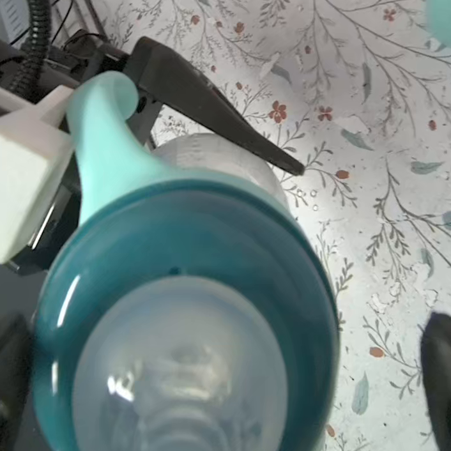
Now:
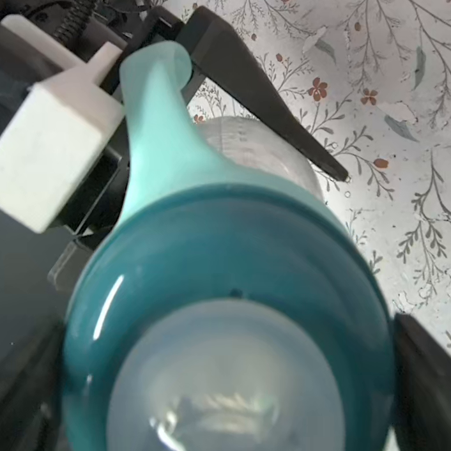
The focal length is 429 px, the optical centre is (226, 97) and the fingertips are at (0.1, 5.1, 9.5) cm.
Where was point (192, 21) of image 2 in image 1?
[136, 51]
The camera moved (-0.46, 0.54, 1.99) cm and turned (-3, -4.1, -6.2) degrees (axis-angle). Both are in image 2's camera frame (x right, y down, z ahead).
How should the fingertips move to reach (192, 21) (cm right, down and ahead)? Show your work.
Match in image 1: (136, 51)
Lens distortion: small, but non-square pixels can throw off triangulation
Depth by eye ~ 17.2 cm
Right of the camera ~ -1.4 cm
Down from the camera ~ -2.8 cm
Offset = (right, down, depth) - fingertips = (-1.4, -2.8, 17.2) - (0.1, 5.1, 9.5) = (-1.5, -7.9, 7.7) cm
Between the fingers? no
